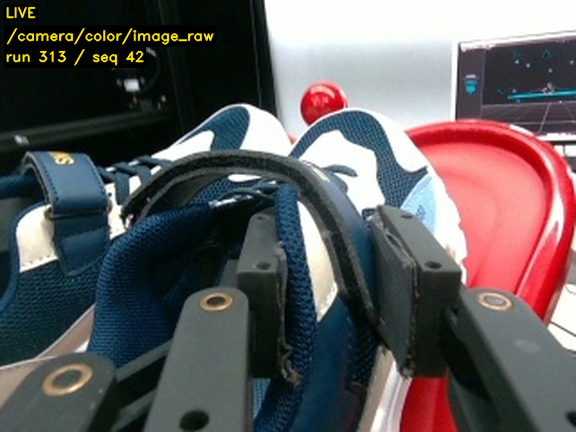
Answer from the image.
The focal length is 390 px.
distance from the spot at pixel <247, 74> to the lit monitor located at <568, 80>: 1036mm
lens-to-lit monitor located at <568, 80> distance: 1217mm
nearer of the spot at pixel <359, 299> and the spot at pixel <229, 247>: the spot at pixel <359, 299>
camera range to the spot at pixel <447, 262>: 76mm
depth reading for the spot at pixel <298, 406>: 80mm
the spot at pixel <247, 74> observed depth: 1322mm
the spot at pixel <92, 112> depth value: 1193mm
